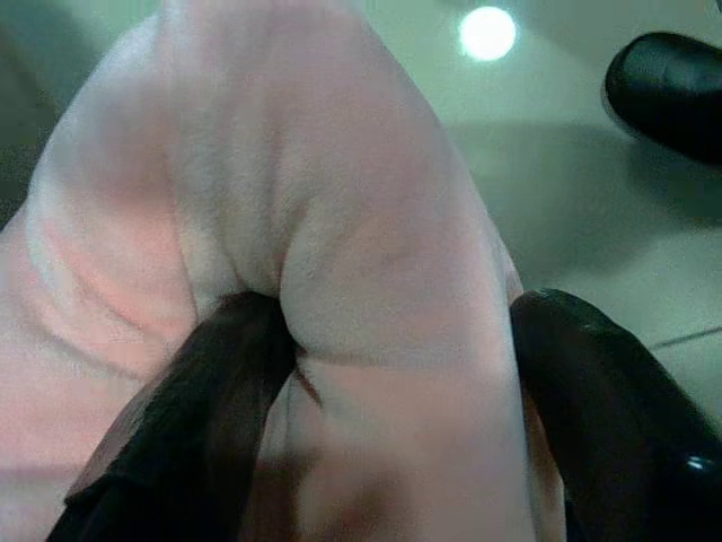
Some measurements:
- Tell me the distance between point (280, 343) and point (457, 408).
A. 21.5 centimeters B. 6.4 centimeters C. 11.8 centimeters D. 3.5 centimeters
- D. 3.5 centimeters
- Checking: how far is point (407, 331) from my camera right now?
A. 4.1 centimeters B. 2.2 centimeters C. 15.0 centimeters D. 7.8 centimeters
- D. 7.8 centimeters
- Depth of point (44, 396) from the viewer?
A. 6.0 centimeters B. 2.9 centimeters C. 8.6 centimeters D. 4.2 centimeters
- C. 8.6 centimeters
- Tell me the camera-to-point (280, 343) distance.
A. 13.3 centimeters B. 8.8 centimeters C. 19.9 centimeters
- B. 8.8 centimeters
